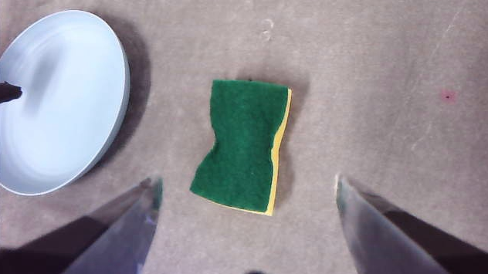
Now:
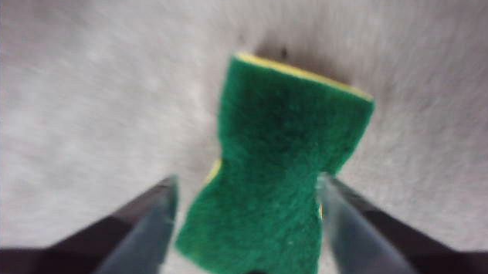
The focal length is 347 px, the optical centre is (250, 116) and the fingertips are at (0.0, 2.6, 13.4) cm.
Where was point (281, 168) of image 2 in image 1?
[242, 131]
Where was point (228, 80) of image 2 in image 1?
[212, 92]
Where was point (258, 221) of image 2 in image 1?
[233, 163]
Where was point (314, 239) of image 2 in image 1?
[266, 170]
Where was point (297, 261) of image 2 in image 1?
[257, 183]
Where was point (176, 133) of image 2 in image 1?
[193, 138]
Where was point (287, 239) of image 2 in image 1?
[250, 171]
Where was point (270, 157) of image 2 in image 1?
[236, 127]
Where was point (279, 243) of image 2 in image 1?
[246, 174]
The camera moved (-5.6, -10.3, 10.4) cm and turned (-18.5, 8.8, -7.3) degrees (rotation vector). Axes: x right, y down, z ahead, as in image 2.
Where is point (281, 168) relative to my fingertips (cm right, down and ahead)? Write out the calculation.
Match in image 1: (242, 131)
Lens distortion: small
With the camera's turn undone = (242, 131) rotated by (18.5, -8.8, 7.3) degrees = (192, 11)
Disparity in y = 11 - 168 = -157 px
Pixels from centre = 11 - 116 = -105 px
Depth = (focal length * move down - pixels from centre * move ahead) / disparity = (347 * (-10.3) - (-105) * 10.4) / (-157) = (-3574.1 - (-1092)) / (-157) = -2482.1 / (-157) = 15.8 cm
Right of the camera = (x - centre x) * depth / focal length = (281 - 250) * 15.8 / 347 = 1.4 cm
Down from the camera = (y - centre y) * depth / focal length = (168 - 116) * 15.8 / 347 = 2.4 cm
Offset = (right, down, depth) - fingertips = (1.4, 2.4, 15.8) - (0.0, 2.6, 13.4) = (1.4, -0.2, 2.4) cm
Would the fingertips close on that exact spot? no
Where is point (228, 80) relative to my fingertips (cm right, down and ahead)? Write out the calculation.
Match in image 1: (212, 92)
Lens distortion: small
With the camera's turn undone = (212, 92) rotated by (18.5, -8.8, 7.3) degrees = (162, -39)
Disparity in y = -39 - 80 = -119 px
Pixels from centre = -39 - 116 = -155 px
Depth = (focal length * move down - pixels from centre * move ahead) / disparity = (347 * (-10.3) - (-155) * 10.4) / (-119) = (-3574.1 - (-1612)) / (-119) = -1962.1 / (-119) = 16.5 cm
Right of the camera = (x - centre x) * depth / focal length = (228 - 250) * 16.5 / 347 = -1.0 cm
Down from the camera = (y - centre y) * depth / focal length = (80 - 116) * 16.5 / 347 = -1.7 cm
Offset = (right, down, depth) - fingertips = (-1.0, -1.7, 16.5) - (0.0, 2.6, 13.4) = (-1.0, -4.3, 3.1) cm
Would the fingertips close on that exact spot? no
